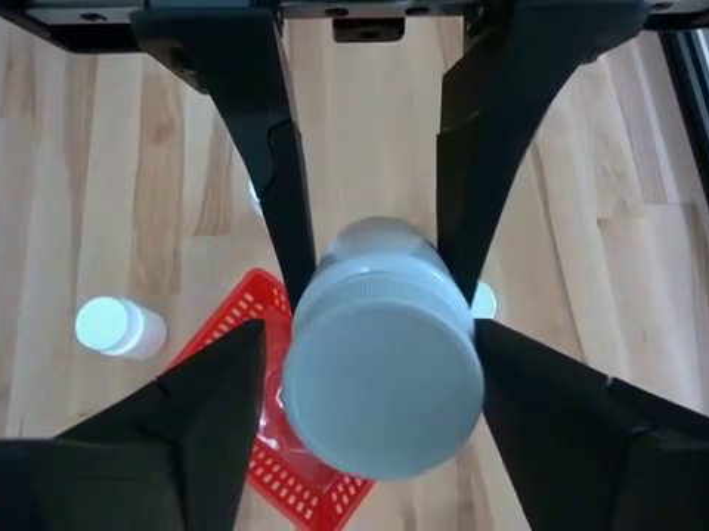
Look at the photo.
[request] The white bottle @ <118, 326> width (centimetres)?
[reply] 3.9
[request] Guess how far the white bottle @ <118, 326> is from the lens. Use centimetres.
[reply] 31.8
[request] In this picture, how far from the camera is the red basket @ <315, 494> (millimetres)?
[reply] 335
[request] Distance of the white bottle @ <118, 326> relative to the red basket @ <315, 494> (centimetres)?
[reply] 17.8
